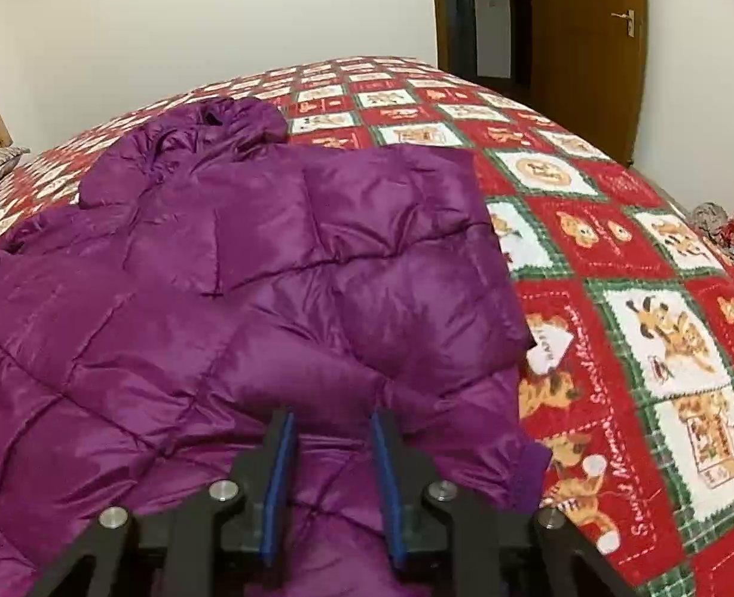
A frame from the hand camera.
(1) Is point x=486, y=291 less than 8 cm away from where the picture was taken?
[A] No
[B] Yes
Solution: [A] No
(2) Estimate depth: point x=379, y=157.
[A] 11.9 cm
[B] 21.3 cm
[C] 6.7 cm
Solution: [B] 21.3 cm
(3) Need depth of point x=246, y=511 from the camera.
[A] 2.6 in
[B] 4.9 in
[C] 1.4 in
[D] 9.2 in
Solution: [A] 2.6 in
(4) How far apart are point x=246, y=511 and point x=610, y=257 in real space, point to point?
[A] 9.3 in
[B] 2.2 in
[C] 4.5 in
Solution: [A] 9.3 in
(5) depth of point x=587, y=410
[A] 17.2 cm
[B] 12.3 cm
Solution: [B] 12.3 cm
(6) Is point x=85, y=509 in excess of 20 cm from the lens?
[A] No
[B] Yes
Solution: [A] No
